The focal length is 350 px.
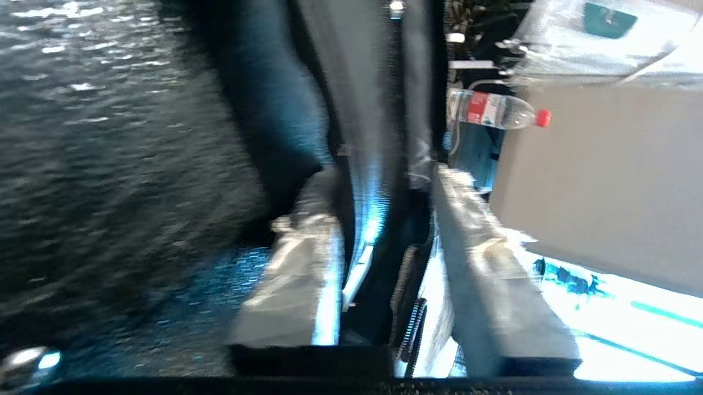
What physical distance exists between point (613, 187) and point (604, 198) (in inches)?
1.02

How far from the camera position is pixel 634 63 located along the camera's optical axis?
53.6cm

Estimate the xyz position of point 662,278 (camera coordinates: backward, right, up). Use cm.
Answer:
(-63.8, 57.7, -14.9)

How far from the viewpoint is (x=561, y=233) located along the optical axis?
0.716m

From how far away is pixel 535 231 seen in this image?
0.734 meters

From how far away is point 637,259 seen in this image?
658 mm

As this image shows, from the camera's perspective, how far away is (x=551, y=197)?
0.733 metres

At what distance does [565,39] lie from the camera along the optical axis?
580 mm

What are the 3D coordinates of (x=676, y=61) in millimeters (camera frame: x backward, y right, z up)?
(-521, 491, 207)

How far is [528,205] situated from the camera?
0.746m

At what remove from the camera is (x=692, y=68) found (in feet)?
1.688

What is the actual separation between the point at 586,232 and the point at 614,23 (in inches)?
15.02

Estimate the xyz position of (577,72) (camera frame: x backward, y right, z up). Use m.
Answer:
(-0.569, 0.373, 0.207)

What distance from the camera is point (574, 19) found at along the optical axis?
580 millimetres
